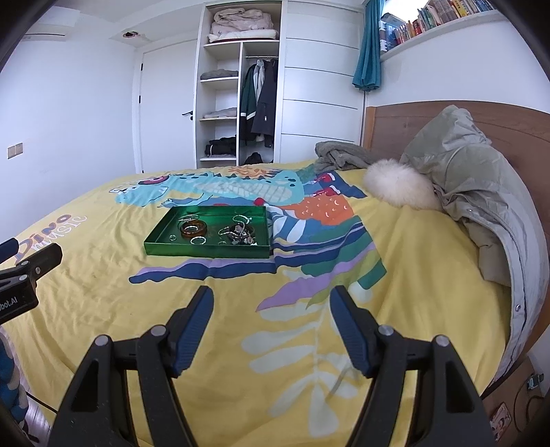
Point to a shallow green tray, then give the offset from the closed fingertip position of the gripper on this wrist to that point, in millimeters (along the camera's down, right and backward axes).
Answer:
[206,250], offset (5, -148, -324)

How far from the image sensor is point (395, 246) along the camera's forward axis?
33.8cm

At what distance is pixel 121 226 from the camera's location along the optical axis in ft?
1.802

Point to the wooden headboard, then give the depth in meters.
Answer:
[394, 120], 0.939 meters

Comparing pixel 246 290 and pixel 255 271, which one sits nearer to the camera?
pixel 246 290

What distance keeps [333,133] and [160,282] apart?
1691 millimetres

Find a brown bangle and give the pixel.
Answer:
[193,228]

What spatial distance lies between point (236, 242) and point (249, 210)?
0.165 metres

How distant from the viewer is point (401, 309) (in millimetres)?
238

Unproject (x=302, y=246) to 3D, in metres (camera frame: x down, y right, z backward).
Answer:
(0.034, 0.071, -0.494)

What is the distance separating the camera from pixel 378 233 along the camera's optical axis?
16.13 inches

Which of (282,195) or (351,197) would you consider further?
(282,195)

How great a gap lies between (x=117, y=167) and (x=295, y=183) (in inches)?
89.59

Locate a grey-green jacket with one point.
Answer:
(481, 192)

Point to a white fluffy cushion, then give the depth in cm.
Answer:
[398,189], 47.9 cm

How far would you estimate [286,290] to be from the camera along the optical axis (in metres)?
0.369

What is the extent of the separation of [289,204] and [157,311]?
1.774 ft

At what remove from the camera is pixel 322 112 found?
1.507m

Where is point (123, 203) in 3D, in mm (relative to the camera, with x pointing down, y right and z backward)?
(-116, -608, -703)

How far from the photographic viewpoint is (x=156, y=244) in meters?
0.444

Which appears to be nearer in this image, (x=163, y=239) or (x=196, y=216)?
(x=163, y=239)

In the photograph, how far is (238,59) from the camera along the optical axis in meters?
1.675
